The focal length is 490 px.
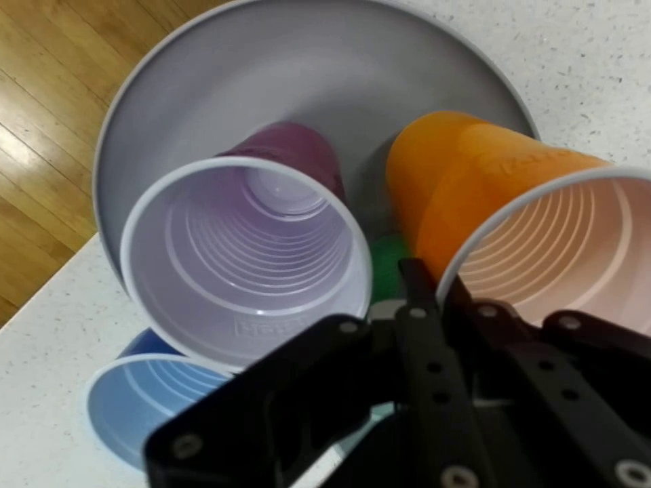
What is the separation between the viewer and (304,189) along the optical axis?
0.295 meters

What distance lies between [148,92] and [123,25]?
95.9 cm

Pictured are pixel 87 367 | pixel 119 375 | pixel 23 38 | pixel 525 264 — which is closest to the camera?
pixel 525 264

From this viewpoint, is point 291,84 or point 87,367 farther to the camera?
point 87,367

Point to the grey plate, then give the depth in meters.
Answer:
(276, 60), 0.258 meters

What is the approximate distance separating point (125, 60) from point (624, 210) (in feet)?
3.793

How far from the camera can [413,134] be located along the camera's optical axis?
9.57 inches

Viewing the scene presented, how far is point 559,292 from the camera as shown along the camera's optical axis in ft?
0.650

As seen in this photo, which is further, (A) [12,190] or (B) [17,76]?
(A) [12,190]

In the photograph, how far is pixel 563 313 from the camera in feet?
0.409

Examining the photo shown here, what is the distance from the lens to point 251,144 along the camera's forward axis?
0.229 metres

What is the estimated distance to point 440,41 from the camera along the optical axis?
241mm

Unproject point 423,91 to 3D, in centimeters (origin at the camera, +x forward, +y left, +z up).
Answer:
(26.0, -5.2, 8.1)

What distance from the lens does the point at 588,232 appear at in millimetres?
191

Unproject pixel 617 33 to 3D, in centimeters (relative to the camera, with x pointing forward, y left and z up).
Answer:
(24.4, -14.6, 10.6)

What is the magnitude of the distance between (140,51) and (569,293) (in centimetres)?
112.4

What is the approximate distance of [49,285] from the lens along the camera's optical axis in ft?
1.134

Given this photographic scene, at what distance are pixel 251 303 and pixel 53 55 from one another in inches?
45.01
